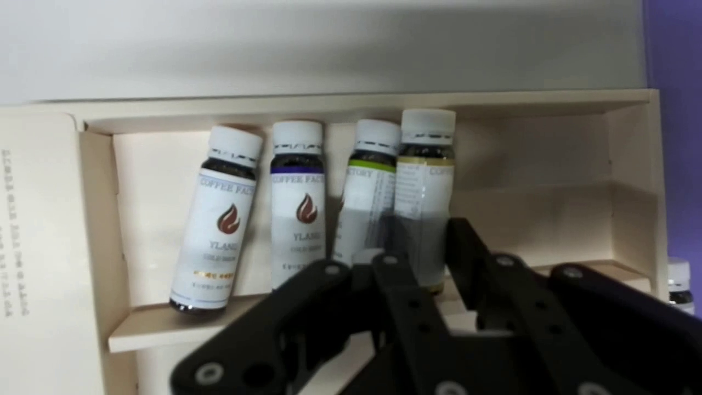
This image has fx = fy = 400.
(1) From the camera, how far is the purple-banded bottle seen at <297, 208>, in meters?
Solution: 0.172 m.
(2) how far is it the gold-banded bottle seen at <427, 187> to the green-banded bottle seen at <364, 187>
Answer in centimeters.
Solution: Roughly 2.7 cm in a straight line.
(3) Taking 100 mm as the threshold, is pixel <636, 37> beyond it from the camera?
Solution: yes
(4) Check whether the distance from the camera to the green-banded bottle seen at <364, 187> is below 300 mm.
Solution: yes
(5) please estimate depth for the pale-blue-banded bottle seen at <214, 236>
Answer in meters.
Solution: Somewhere near 0.167 m.
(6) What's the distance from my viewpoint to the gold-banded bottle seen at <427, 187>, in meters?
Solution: It's 0.158 m away.
